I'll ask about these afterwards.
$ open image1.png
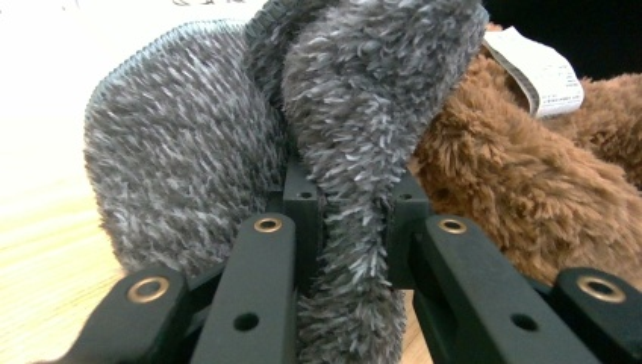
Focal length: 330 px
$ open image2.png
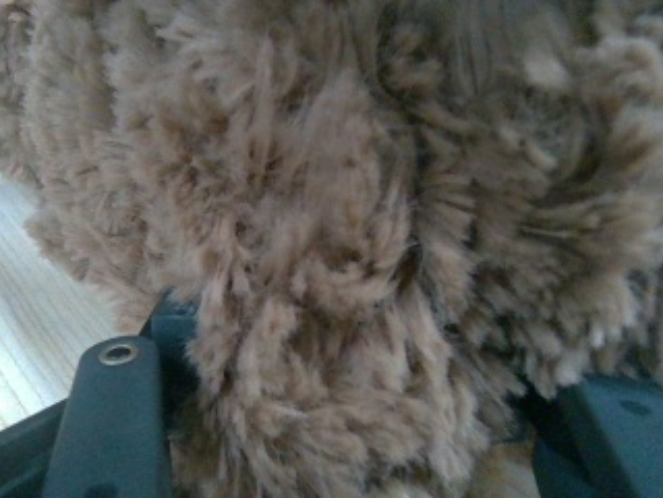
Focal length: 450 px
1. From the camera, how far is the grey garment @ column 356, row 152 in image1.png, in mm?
88 millimetres.
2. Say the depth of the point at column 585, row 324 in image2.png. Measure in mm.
69 millimetres.
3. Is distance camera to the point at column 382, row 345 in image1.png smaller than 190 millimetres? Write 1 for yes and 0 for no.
1
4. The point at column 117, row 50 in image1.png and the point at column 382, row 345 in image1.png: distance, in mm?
351 millimetres.
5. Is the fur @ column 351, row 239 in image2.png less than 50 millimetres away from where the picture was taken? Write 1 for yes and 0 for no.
0
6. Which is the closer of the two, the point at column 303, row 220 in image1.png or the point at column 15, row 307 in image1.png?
The point at column 303, row 220 in image1.png.
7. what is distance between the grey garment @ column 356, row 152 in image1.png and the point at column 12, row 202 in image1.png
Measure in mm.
212 millimetres.
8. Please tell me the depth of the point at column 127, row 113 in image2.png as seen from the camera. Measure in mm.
80 millimetres.
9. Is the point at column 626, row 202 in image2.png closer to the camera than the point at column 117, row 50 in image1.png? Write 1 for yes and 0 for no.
1
